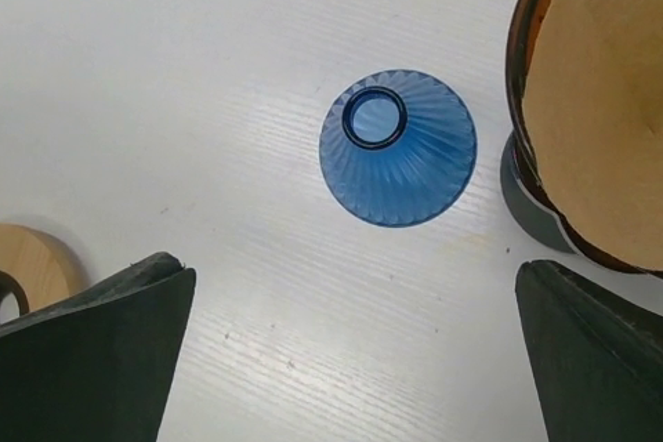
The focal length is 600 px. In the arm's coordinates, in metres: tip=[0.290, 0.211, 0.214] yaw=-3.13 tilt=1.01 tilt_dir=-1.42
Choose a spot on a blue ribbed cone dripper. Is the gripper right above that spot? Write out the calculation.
Blue ribbed cone dripper: pixel (413, 185)
Where the gripper would land: (431, 271)
Error right in the picture: about -0.009 m
Error up in the picture: about 0.049 m
Picture right, in the arm's axes = (cos(yaw), sin(yaw)) = (cos(-3.13), sin(-3.13)) = (-1.000, -0.012)
Picture up, in the arm's axes = (-sin(yaw), cos(yaw)) = (0.012, -1.000)
Move = error right * picture right + error up * picture up = -0.009 * (-1.000, -0.012) + 0.049 * (0.012, -1.000) = (0.010, -0.049) m
New position = tip + move = (0.290, 0.211) + (0.010, -0.049) = (0.300, 0.162) m
Length of the move = sqrt(0.010^2 + (-0.049)^2) = 0.050 m
Lined up (within 0.02 m)? 0.050 >= 0.02, so no
